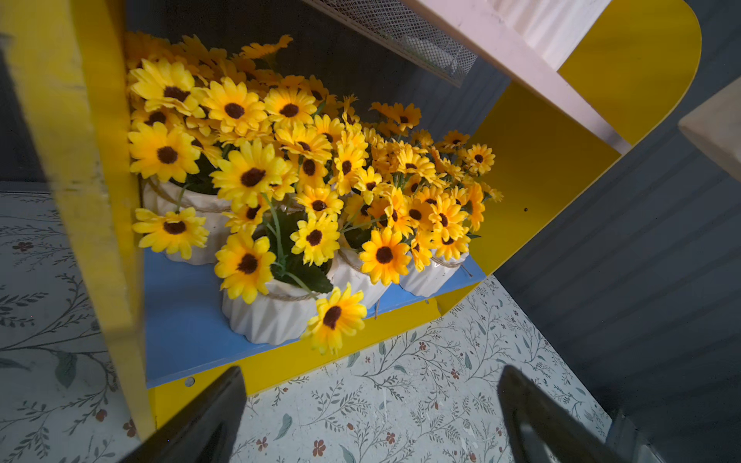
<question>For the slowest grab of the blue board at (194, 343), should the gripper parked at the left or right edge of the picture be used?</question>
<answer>Right</answer>
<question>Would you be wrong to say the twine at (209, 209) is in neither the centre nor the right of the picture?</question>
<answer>No</answer>
